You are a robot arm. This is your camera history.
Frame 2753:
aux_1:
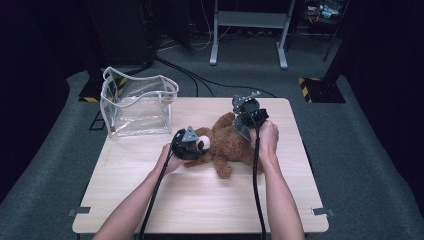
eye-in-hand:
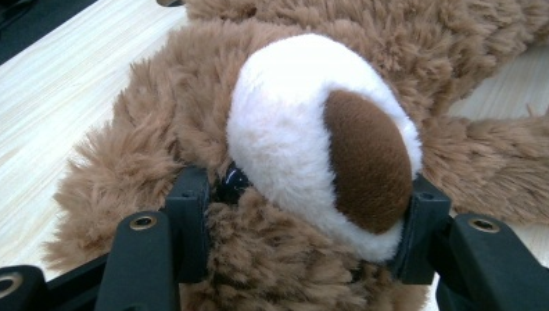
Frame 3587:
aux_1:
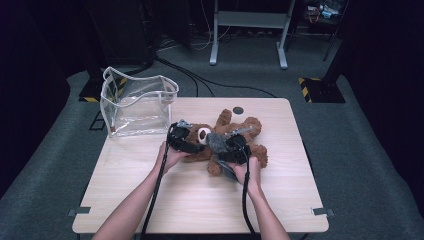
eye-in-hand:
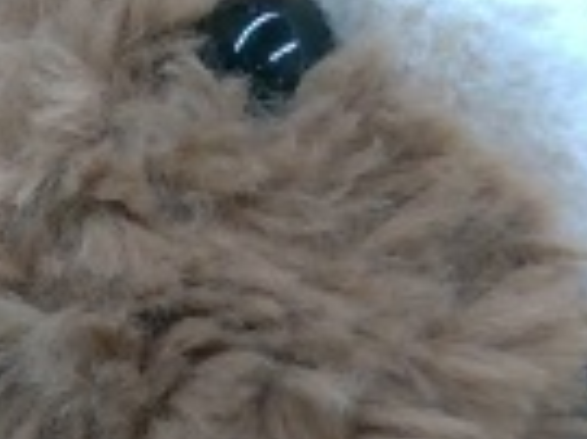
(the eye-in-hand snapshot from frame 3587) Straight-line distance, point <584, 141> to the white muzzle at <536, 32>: 9 millimetres.
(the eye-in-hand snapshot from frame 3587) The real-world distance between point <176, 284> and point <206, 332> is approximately 4 millimetres.
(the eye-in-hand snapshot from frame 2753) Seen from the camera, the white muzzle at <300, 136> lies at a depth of 81 millimetres.
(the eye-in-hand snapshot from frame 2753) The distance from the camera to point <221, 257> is 75 millimetres.
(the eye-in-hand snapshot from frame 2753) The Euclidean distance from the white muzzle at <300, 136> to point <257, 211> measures 23 millimetres.
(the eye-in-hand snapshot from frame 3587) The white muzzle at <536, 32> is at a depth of 71 millimetres.
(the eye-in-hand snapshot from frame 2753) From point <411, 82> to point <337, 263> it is 98 millimetres.
